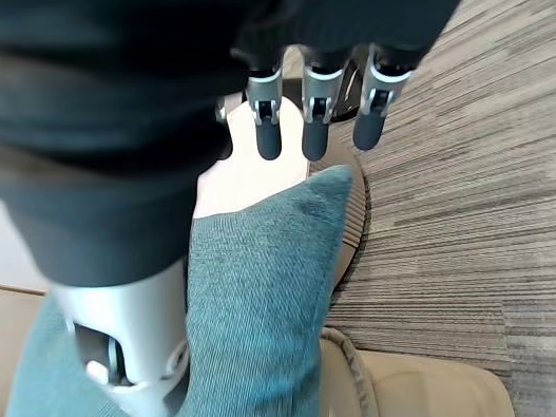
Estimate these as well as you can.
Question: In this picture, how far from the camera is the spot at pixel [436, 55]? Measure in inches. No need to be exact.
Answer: ~33 inches.

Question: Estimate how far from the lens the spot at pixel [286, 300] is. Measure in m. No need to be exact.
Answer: ~0.18 metres.

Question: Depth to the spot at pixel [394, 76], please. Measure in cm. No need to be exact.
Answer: ~13 centimetres.

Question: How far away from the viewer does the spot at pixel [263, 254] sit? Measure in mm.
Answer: ~191 millimetres.

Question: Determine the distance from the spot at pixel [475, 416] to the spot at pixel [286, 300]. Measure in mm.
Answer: ~363 millimetres.

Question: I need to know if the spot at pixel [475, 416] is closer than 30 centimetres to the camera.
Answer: No.

